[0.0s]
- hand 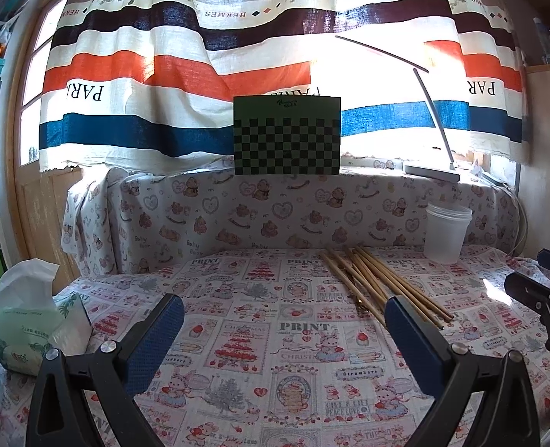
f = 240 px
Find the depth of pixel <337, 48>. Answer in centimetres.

About 43.3 cm.

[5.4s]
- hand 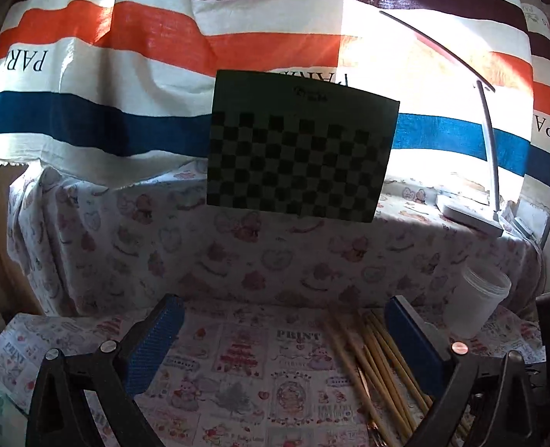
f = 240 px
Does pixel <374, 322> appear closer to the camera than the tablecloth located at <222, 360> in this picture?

No.

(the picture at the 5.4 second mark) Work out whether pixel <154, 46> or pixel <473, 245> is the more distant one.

Pixel <473, 245>.

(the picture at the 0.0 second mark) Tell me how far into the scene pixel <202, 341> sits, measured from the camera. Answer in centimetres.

About 21.5 cm.

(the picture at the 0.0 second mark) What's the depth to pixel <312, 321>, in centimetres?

About 24.9 cm.

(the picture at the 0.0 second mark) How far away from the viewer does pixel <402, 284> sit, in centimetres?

About 30.4 cm.

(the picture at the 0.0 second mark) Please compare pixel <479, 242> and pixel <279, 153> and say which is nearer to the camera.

Pixel <279, 153>.

